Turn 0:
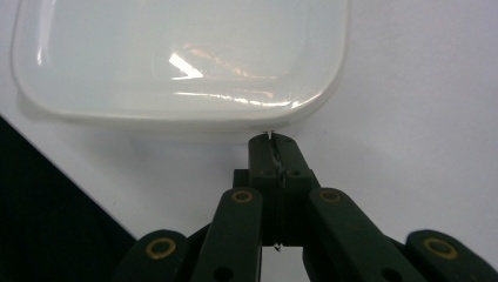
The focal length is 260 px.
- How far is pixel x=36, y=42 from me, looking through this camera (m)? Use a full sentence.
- In this image, the depth of pixel x=36, y=42 is roughly 0.17 m.
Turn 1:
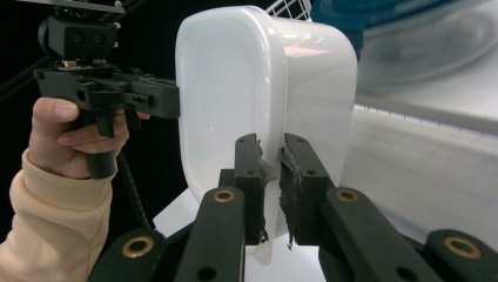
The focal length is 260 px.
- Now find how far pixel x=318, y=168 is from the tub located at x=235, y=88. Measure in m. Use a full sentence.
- Taking depth into account, the tub located at x=235, y=88 and pixel x=318, y=168 are 0.08 m apart.
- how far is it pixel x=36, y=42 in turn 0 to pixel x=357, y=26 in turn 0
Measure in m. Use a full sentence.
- The distance of pixel x=36, y=42 in turn 0 from pixel x=357, y=26 in turn 0 is about 0.21 m.
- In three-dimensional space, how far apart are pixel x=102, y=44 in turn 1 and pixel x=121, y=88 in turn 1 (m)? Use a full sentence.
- Pixel x=102, y=44 in turn 1 and pixel x=121, y=88 in turn 1 sit about 0.07 m from each other.
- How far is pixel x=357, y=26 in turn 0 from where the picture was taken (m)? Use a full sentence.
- Relative to the camera, pixel x=357, y=26 in turn 0 sits at a depth of 0.15 m.
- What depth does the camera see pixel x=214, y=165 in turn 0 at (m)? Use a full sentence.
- Pixel x=214, y=165 in turn 0 sits 0.15 m from the camera.
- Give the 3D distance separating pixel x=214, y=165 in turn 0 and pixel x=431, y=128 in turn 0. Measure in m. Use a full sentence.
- Going straight from pixel x=214, y=165 in turn 0 to pixel x=431, y=128 in turn 0 covers 0.12 m.
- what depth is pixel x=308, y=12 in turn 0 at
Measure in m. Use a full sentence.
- Relative to the camera, pixel x=308, y=12 in turn 0 sits at a depth of 0.15 m.
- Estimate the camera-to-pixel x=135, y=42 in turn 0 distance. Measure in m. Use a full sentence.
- From the lens, pixel x=135, y=42 in turn 0 is about 0.16 m away.
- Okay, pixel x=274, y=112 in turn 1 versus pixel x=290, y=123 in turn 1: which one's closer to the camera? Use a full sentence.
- Of pixel x=274, y=112 in turn 1 and pixel x=290, y=123 in turn 1, the lower depth value goes to pixel x=274, y=112 in turn 1.
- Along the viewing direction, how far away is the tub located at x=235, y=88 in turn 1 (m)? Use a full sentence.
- The distance from the camera to the tub located at x=235, y=88 in turn 1 is 0.14 m.
